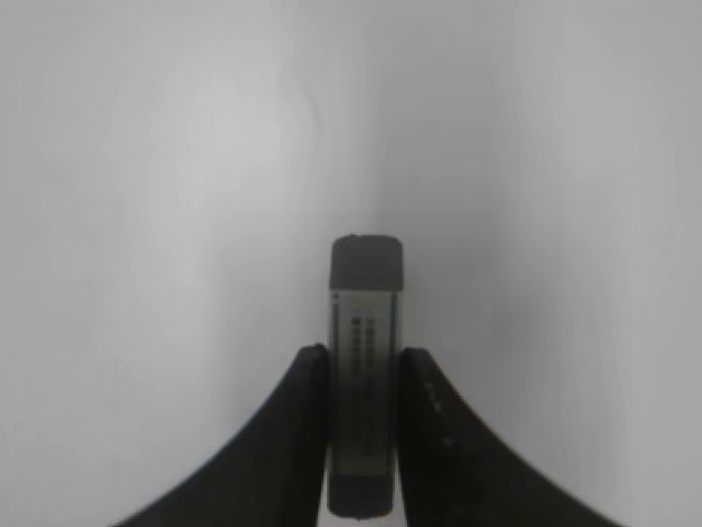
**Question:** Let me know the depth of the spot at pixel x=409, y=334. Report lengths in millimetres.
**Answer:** 201 millimetres

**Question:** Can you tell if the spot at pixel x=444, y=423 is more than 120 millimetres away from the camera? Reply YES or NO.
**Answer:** NO

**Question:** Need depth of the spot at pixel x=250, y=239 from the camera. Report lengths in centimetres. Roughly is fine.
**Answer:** 19 centimetres

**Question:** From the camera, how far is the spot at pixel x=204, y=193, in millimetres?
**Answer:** 189 millimetres

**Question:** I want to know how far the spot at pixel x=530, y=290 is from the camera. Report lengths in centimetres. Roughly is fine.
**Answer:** 20 centimetres

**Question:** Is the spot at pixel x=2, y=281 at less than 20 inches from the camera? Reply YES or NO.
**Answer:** YES

